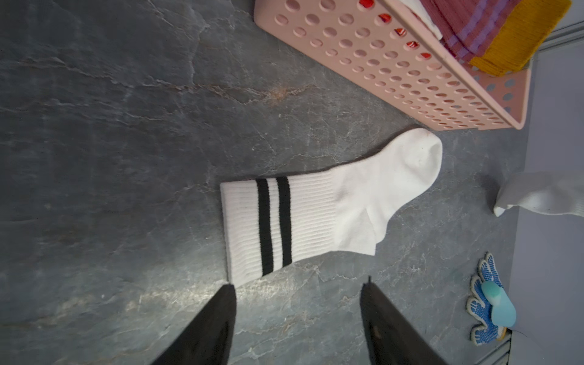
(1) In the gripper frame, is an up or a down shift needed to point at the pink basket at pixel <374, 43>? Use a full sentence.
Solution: In the gripper's own frame, pointing straight at the pink basket at pixel <374, 43> requires the gripper to move up.
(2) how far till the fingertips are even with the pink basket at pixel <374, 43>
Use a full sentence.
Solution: Along where the gripper points, the separation between its tips and the pink basket at pixel <374, 43> is 4.1 in.
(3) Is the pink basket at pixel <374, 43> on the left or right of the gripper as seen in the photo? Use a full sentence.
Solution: With the gripper as reference, the pink basket at pixel <374, 43> sits to the right.
